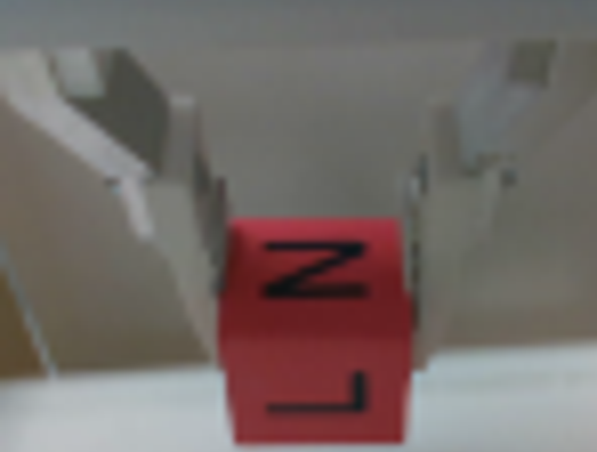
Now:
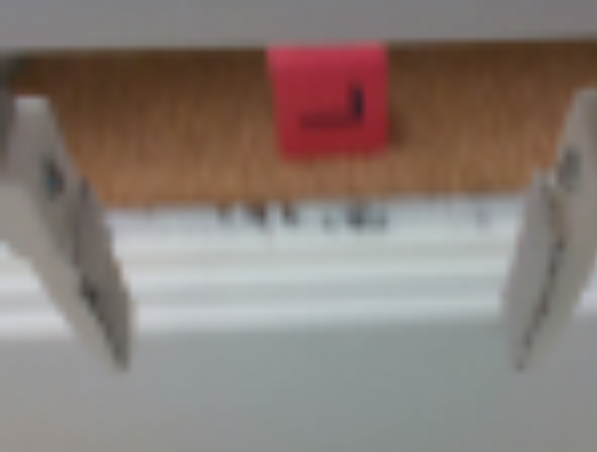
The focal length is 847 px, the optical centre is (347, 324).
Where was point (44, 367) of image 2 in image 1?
out of view
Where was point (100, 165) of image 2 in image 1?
out of view
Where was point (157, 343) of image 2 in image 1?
out of view
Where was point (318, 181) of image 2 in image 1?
out of view
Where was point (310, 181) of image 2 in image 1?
out of view
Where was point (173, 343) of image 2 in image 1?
out of view
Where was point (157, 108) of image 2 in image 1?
out of view
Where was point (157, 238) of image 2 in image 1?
out of view
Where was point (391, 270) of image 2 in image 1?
out of view
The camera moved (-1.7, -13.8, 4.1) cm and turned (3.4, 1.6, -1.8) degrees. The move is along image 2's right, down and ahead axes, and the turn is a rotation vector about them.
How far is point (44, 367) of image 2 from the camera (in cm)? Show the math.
In image 1: out of view, so can't triangulate
Estimated depth ≈ 24.2 cm
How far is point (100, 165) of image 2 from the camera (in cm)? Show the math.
In image 1: out of view, so can't triangulate
Estimated depth ≈ 28.1 cm
